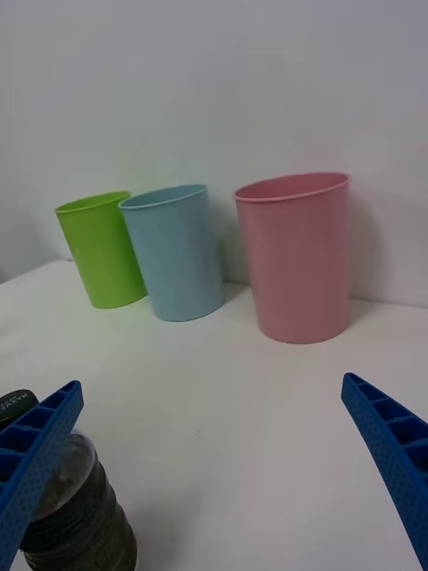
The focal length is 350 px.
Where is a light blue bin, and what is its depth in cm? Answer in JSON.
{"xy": [174, 246], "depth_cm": 59.3}
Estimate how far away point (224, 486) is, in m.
0.34
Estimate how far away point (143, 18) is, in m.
0.61
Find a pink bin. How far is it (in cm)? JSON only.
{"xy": [296, 243], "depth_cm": 45.6}
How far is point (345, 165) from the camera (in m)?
0.53
